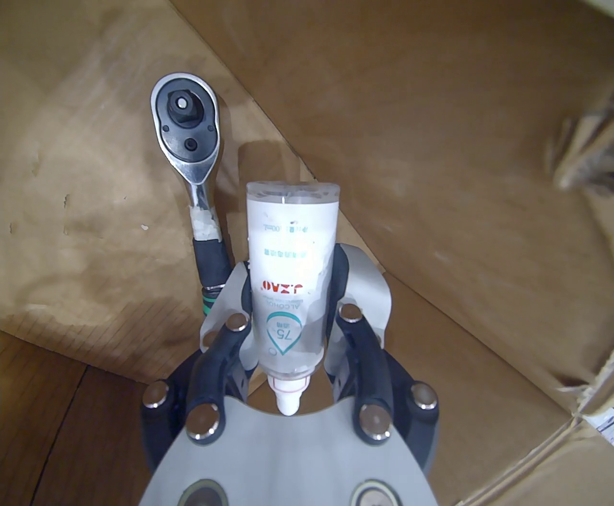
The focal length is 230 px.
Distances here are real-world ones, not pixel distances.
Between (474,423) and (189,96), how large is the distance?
0.23 metres

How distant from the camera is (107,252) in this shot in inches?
5.56

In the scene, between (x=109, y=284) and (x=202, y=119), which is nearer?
(x=202, y=119)

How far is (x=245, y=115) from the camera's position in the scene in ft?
0.43

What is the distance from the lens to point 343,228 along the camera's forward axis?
18.8 cm

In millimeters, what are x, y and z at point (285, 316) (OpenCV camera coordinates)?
(-5, 26, 97)

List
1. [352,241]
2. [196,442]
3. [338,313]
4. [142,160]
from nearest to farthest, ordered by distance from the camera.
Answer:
[196,442], [338,313], [142,160], [352,241]

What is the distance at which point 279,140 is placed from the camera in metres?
0.14

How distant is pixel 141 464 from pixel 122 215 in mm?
170

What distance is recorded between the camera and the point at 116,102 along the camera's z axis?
4.28 inches

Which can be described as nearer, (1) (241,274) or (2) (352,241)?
(1) (241,274)

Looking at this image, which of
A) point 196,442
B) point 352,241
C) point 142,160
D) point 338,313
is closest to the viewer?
point 196,442

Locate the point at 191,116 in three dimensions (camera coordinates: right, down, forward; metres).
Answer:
(-0.050, -0.065, 0.107)

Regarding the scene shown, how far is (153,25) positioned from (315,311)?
15.3 centimetres

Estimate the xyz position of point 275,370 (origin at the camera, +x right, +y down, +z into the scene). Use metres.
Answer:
(-0.010, 0.052, 0.105)

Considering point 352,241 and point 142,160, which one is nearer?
point 142,160

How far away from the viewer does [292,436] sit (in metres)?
0.06

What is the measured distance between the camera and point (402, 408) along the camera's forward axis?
0.214 ft

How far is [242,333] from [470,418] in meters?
0.15

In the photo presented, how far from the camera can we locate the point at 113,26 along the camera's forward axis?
9.4 cm

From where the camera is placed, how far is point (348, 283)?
0.10 m

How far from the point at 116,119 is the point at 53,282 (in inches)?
4.26

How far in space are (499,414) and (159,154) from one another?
0.24 metres
